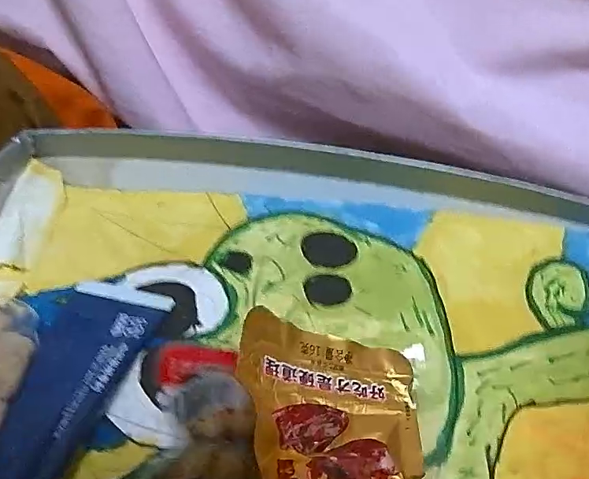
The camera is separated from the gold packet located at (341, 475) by 133mm.
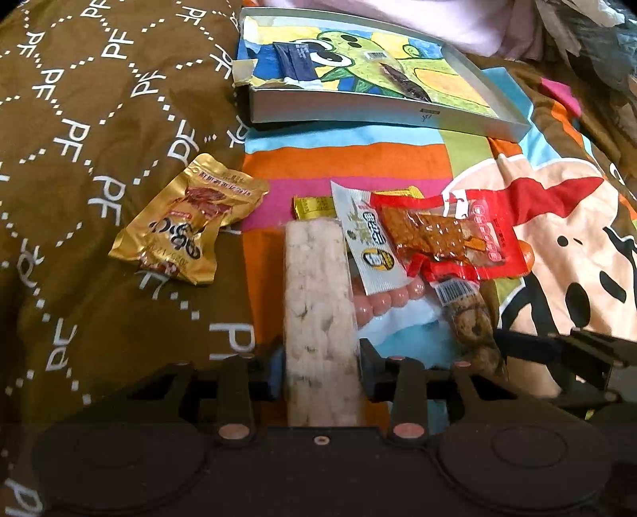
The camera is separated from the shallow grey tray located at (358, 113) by 239mm.
